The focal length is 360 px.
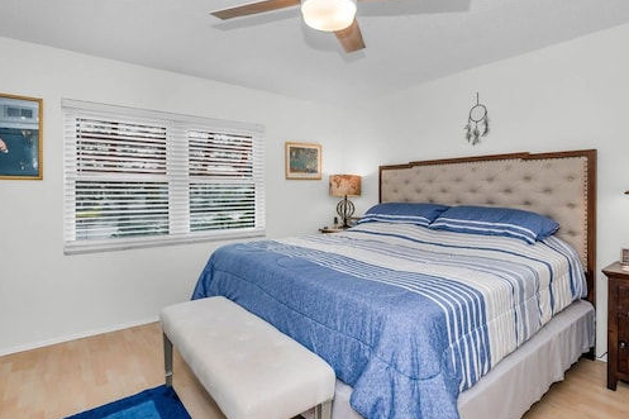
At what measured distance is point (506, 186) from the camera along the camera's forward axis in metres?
2.92

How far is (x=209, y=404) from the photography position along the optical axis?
1.96m

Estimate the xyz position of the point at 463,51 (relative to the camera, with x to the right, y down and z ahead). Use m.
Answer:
(1.17, -1.23, 2.85)

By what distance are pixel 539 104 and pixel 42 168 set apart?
3859mm

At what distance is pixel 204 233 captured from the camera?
3.56 metres

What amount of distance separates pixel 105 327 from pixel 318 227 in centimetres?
243

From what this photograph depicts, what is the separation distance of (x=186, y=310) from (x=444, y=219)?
2026 mm

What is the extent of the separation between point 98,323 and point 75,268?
50 cm

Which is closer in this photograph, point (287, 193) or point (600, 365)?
point (600, 365)

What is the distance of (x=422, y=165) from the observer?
3.58 metres

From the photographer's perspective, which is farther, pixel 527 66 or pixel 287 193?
pixel 287 193

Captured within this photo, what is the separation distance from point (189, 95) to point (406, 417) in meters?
3.23

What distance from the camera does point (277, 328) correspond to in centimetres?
181

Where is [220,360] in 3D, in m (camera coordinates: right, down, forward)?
(-0.38, 0.62, 1.42)

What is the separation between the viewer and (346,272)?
179 centimetres

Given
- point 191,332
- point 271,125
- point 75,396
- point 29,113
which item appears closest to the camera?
point 191,332

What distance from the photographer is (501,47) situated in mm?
2765

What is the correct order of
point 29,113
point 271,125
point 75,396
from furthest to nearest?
point 271,125 > point 29,113 > point 75,396

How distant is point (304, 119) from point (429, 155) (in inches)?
59.7

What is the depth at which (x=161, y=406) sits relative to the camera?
192 centimetres

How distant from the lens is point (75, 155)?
289cm

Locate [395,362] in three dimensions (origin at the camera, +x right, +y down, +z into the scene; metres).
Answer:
(0.28, 0.54, 1.22)

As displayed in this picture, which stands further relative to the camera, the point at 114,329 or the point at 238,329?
the point at 114,329
